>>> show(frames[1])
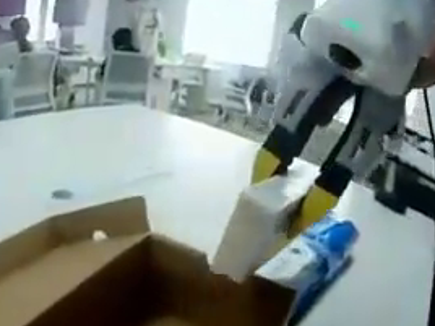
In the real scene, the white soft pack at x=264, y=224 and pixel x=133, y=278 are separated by 0.161m, point to point.
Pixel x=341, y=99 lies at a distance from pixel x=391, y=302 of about 0.344m.
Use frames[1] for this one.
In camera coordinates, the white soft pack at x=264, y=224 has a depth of 0.212m.
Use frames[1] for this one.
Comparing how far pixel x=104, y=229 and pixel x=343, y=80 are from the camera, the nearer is pixel x=343, y=80.
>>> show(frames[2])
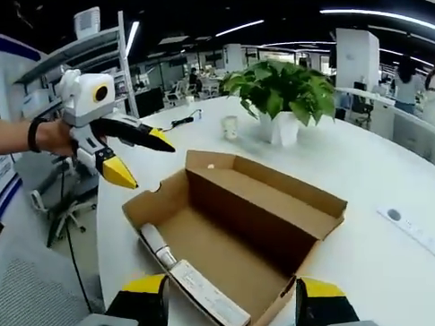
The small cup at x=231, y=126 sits 0.718m from the camera.
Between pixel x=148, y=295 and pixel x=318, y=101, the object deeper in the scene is pixel x=318, y=101.
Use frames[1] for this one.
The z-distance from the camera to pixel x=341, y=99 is 0.258m.
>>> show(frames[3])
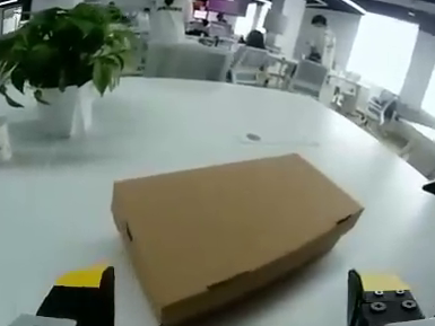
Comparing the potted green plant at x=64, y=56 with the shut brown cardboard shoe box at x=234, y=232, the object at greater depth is the potted green plant.
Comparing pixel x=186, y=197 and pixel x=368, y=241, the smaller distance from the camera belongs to pixel x=186, y=197.
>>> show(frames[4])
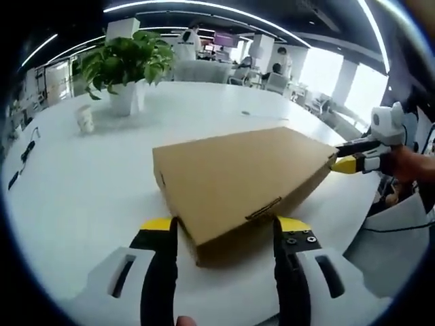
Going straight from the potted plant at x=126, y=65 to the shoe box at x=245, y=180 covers 0.459m.
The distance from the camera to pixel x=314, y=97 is 3.781m.
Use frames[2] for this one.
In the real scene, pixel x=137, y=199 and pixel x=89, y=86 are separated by 0.216m, point to point.
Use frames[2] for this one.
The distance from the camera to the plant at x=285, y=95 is 0.532m.
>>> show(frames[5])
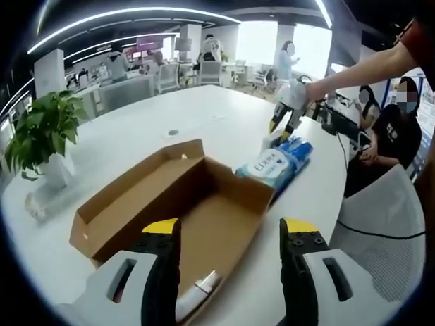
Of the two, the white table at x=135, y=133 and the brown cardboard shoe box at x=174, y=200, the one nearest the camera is the brown cardboard shoe box.
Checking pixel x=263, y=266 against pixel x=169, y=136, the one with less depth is pixel x=263, y=266.
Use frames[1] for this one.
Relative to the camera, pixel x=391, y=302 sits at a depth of 0.435m.
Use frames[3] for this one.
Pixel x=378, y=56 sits 4.059m from the camera.
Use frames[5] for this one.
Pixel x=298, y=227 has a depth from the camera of 0.087m.
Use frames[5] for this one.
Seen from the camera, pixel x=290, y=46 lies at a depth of 2.218m.
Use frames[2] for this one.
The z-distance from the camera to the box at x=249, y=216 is 0.286m.
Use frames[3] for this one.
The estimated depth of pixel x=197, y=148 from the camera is 0.535m.
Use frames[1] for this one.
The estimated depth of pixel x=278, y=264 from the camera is 0.354m.
